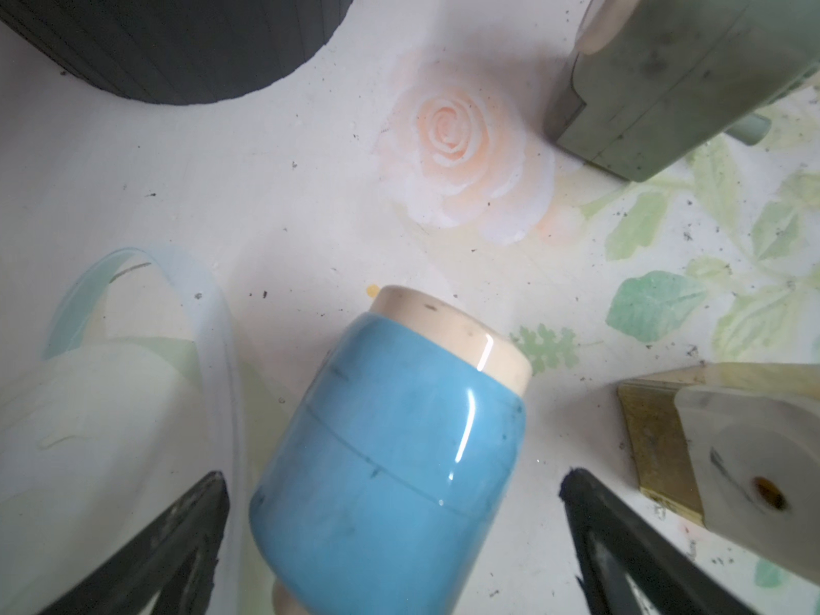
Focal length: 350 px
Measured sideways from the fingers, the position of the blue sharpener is 0.1 in to the left.
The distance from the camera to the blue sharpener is 2.9 in.
